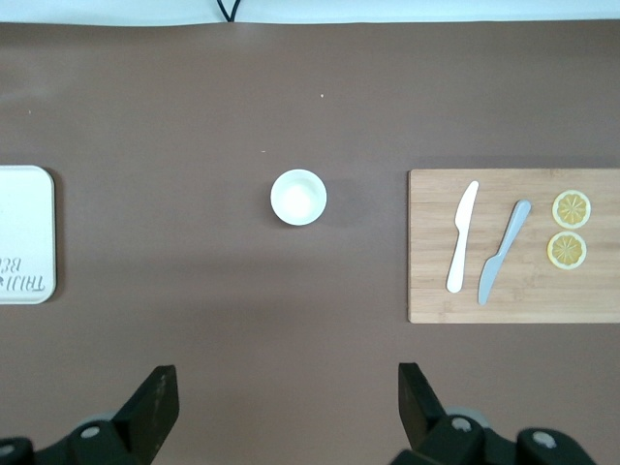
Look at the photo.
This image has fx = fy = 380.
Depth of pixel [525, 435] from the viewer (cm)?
9.8cm
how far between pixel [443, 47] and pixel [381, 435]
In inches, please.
24.4in
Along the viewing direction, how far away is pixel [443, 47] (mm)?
583mm
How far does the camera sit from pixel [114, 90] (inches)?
23.4in
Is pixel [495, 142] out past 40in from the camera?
No
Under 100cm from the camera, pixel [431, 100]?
Yes
